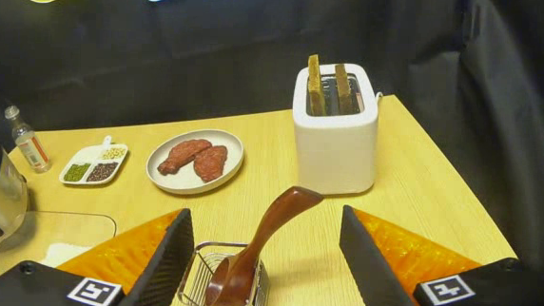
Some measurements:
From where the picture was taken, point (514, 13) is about 53.5 cm away.
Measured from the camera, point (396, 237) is 11.9 cm away.
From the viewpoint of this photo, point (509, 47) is 59.7 cm away.
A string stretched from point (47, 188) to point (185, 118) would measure 46.2 cm.
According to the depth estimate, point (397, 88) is 87.2 cm from the camera.
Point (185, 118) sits 86.1 cm from the camera.
